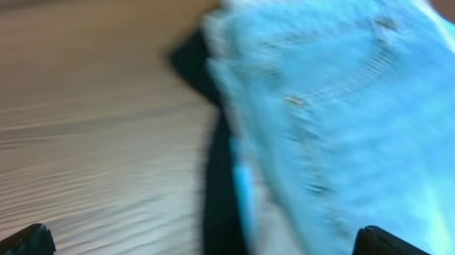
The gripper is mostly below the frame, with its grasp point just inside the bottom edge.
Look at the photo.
need to line the fingers up with the black garment located at x=224, y=254, which way, left or right?
=> The black garment located at x=224, y=254 lies to the gripper's right.
In which lateral direction, left or right, does the denim located at x=381, y=125 sit relative to the gripper?
=> With respect to the fingers, the denim located at x=381, y=125 is located on the right.
How much more forward travel do the fingers need to be level with the denim located at x=381, y=125 (centimetres)?
=> Measured along the approach axis, the fingertips are short of the denim located at x=381, y=125 by 17.7 centimetres.
By how much should the gripper move forward to bring its tips level with the black garment located at x=224, y=254 (centimetres)?
=> The approach-axis offset between the TCP and the black garment located at x=224, y=254 is 14.0 centimetres.
